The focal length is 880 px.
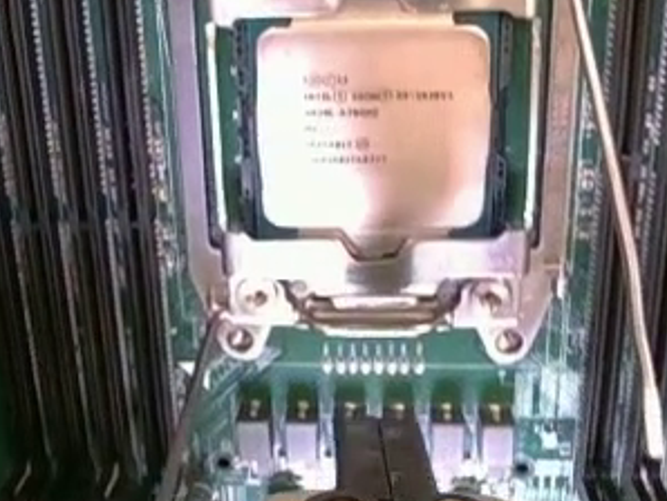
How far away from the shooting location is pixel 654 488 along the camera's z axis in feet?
0.621

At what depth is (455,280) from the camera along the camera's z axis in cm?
17.7

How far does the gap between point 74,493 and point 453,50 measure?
0.126 meters

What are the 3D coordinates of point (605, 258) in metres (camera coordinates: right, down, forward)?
(0.053, 0.001, 0.174)

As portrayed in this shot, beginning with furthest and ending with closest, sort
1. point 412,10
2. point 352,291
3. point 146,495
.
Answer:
point 146,495
point 352,291
point 412,10

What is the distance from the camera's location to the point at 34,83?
167 millimetres

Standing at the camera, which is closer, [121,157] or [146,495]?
[121,157]

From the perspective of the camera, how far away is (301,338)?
0.187m

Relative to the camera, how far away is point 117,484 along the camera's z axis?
19.7cm

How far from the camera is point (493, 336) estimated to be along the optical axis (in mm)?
183

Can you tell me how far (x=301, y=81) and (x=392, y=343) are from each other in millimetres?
60

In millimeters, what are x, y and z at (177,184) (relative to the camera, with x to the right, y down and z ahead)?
(-31, -13, 174)

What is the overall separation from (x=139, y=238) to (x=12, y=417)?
0.181 feet

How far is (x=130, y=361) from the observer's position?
0.190 meters

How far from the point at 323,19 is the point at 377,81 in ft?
0.048

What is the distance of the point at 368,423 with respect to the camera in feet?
0.483

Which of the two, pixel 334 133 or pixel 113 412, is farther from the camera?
pixel 113 412

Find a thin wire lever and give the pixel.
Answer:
(614, 191)
